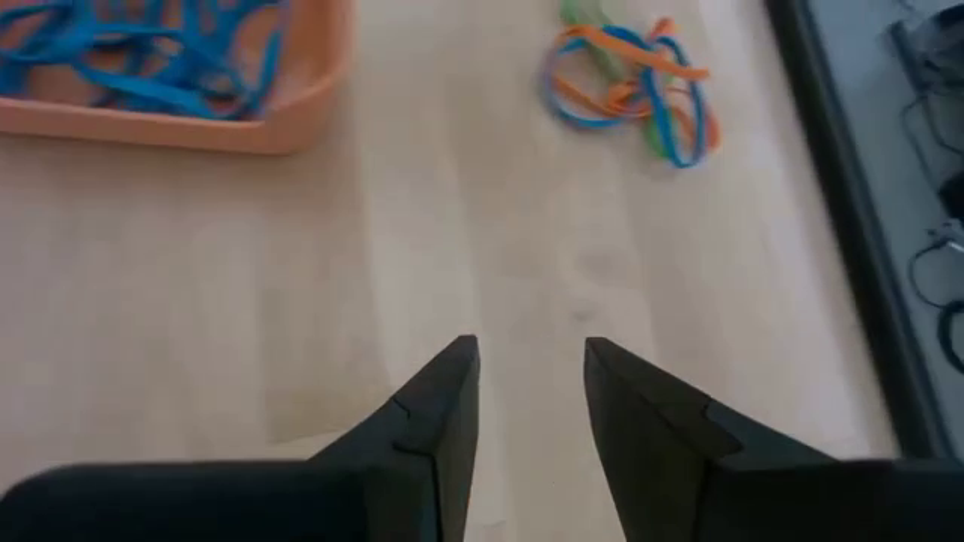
Relative to the end effector, the orange basket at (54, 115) falls on the left.
From the hand camera's perspective, the orange basket is offset from the gripper centerline by 4.9 centimeters up.
The orange basket lies ahead of the gripper tips, along the gripper axis, by 7.2 centimeters.
